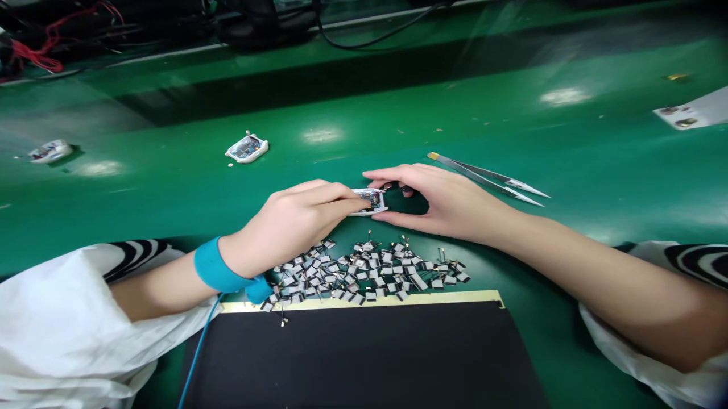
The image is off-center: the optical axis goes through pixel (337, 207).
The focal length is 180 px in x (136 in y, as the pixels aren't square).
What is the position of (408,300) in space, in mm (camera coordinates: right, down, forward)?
(59, 103, 147)

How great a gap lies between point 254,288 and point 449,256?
0.575 ft

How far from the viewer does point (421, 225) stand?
0.496ft

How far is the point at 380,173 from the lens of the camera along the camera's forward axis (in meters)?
0.15

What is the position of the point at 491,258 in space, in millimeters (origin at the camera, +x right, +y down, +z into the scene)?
(136, 60, 156)

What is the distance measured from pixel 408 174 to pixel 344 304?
5.98 inches

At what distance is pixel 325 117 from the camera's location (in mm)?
251

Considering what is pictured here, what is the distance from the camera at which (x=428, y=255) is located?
16.5 cm

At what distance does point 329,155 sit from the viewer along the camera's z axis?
22.2cm

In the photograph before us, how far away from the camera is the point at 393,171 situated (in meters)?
0.15

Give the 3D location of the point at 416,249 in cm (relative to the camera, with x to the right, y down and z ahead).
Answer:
(7.4, 5.2, 16.8)

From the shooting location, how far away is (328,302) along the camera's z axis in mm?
151

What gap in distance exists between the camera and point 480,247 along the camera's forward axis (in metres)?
0.16

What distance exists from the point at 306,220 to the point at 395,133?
0.20 meters

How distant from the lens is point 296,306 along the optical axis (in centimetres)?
15.3
